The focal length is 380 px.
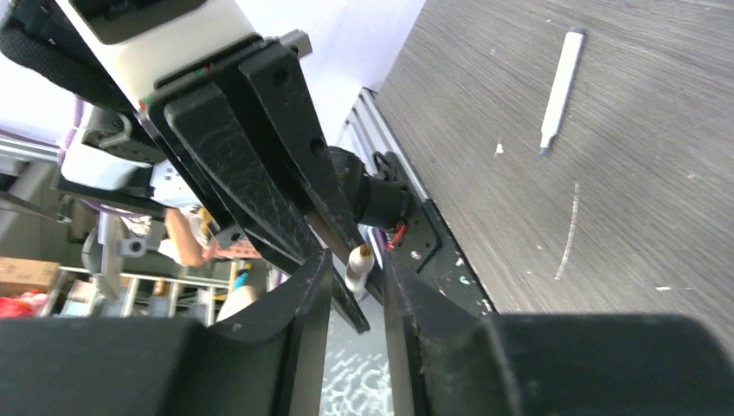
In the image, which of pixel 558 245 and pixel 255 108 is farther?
pixel 558 245

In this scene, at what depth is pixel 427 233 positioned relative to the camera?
0.44m

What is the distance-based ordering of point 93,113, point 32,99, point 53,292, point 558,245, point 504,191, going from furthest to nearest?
1. point 53,292
2. point 32,99
3. point 504,191
4. point 558,245
5. point 93,113

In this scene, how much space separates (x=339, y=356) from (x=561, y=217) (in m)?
0.40

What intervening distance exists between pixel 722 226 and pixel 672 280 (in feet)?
0.13

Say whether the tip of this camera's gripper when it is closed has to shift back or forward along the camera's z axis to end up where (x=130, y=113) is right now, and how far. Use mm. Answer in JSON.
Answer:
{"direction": "forward", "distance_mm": 88}

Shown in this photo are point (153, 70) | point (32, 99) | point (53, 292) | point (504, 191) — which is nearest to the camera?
point (153, 70)

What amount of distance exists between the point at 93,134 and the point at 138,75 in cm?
15.5

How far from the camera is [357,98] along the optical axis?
2.387ft

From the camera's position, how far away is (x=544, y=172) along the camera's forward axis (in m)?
0.32

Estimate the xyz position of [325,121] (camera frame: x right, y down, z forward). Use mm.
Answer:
(-73, -182, 753)

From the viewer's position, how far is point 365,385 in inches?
19.48

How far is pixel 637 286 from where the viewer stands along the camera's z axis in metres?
0.24

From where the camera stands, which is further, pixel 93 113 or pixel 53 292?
pixel 53 292

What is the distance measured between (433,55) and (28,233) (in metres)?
4.30

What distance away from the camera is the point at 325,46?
0.65 m

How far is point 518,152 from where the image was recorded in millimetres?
354

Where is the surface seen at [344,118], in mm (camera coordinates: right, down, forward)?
(-35, -190, 756)

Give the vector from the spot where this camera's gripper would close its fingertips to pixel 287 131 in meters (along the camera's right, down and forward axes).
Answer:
(-0.028, -0.052, 0.006)

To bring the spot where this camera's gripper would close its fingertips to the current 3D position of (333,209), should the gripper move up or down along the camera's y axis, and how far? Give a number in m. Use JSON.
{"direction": "up", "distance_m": 0.019}

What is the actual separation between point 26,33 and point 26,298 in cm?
429.5

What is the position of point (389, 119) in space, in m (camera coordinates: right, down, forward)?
(0.044, -0.149, 0.597)

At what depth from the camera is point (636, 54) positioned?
27.3cm

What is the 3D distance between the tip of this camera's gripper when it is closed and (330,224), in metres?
0.02

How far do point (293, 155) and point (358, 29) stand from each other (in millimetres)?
560

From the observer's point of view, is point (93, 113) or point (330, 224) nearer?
point (330, 224)

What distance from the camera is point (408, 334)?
0.236ft
